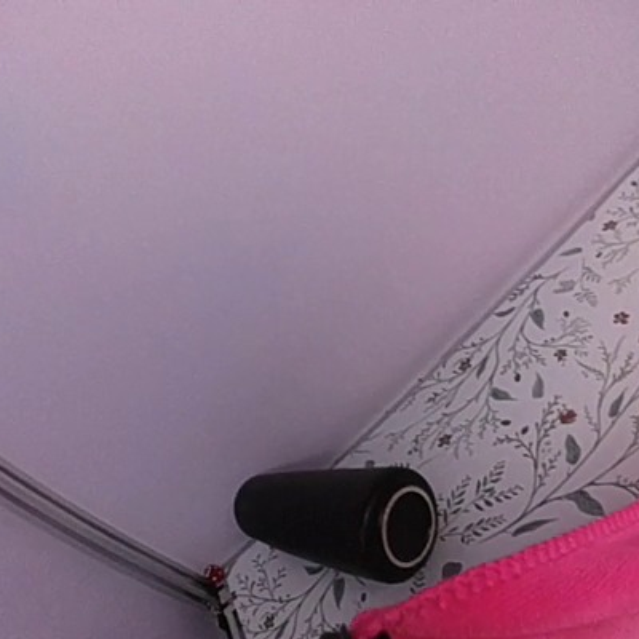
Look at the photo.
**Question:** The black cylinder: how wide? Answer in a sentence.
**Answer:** That'd be about 84 millimeters.

